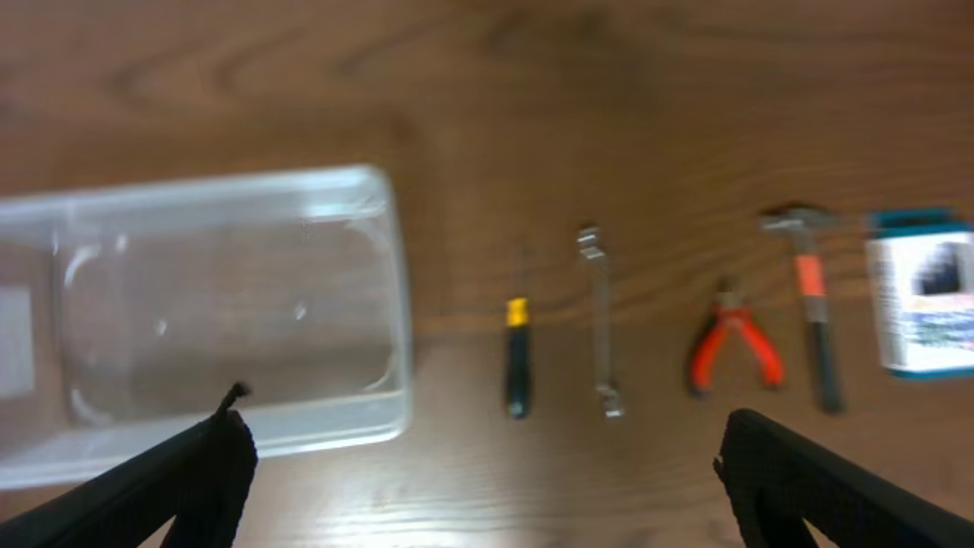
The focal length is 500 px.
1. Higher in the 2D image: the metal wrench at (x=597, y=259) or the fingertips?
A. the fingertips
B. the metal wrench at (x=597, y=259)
B
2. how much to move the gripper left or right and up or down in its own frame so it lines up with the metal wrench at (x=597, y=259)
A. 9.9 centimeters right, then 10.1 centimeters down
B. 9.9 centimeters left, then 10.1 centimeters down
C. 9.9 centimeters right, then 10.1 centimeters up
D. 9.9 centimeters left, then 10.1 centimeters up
A
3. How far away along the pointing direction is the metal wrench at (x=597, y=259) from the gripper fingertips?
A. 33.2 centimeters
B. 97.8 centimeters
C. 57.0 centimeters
A
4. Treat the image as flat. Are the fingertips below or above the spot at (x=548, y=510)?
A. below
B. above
B
